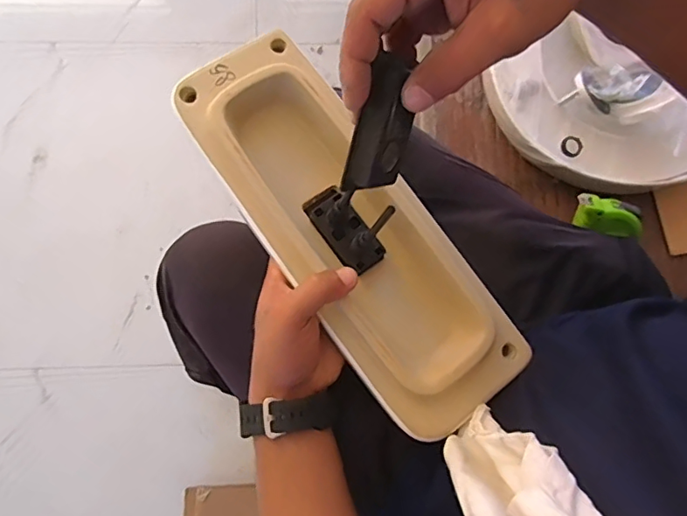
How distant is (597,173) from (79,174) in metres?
0.86

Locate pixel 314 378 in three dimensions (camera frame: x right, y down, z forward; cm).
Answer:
(-2.2, 9.0, 38.9)

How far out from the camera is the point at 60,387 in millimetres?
924

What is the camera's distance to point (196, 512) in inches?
34.50

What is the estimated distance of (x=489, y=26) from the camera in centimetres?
24.5

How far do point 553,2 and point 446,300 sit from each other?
226 millimetres

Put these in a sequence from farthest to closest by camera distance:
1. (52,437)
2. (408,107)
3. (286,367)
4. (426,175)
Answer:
(52,437)
(426,175)
(286,367)
(408,107)

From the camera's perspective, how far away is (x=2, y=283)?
3.051 feet

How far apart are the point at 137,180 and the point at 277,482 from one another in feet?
2.48

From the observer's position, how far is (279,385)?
1.217 feet

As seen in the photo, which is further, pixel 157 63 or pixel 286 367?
pixel 157 63

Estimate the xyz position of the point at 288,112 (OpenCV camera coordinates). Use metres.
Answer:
(-0.046, -0.123, 0.438)

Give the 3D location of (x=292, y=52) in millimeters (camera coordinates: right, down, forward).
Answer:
(-43, -172, 435)

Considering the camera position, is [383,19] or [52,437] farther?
[52,437]

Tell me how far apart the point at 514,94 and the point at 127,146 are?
2.283 feet

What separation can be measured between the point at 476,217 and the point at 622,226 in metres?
0.18

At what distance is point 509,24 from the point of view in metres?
0.24

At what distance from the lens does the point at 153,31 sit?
99.0cm

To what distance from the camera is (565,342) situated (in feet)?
1.24

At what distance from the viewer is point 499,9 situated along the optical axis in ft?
0.79

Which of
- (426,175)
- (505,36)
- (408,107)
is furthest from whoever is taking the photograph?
(426,175)

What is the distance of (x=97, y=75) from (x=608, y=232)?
917mm

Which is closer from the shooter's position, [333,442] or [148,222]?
[333,442]
